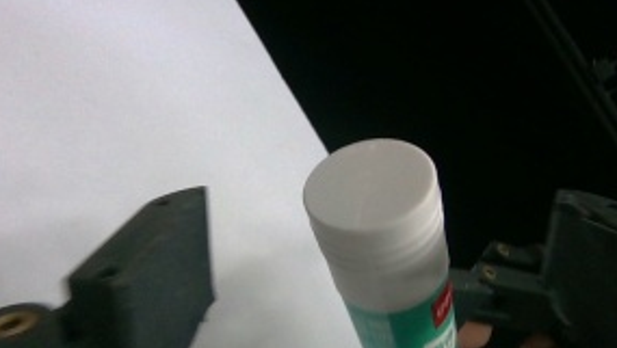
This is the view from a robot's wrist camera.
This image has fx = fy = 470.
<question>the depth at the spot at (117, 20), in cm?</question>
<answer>Approximately 32.4 centimeters.</answer>
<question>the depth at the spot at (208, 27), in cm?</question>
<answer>Approximately 43.8 centimeters.</answer>
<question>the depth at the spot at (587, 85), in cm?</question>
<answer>Approximately 96.0 centimeters.</answer>
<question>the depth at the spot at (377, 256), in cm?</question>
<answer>Approximately 8.4 centimeters.</answer>
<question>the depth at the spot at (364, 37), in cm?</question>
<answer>Approximately 114.0 centimeters.</answer>
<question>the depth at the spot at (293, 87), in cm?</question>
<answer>Approximately 121.9 centimeters.</answer>
